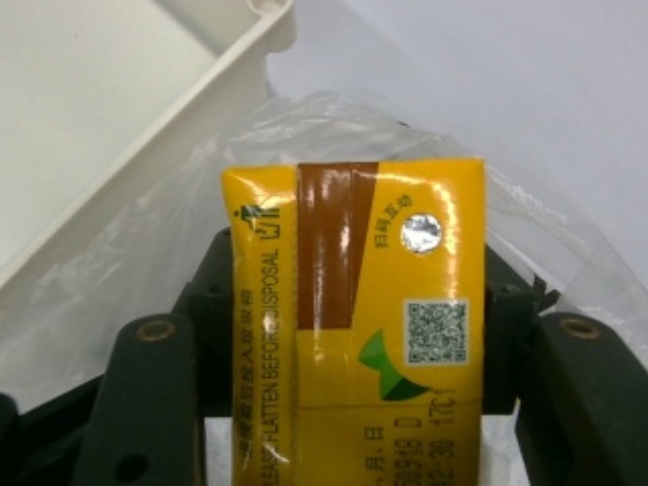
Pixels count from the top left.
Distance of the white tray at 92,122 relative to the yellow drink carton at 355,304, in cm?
About 23.9cm
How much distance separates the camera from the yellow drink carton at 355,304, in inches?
About 2.9in
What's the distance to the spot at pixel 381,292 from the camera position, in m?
About 0.074m
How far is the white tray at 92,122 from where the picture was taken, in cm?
About 25.1cm
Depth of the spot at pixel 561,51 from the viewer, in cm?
About 24.7cm
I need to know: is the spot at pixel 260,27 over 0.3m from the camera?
Nope
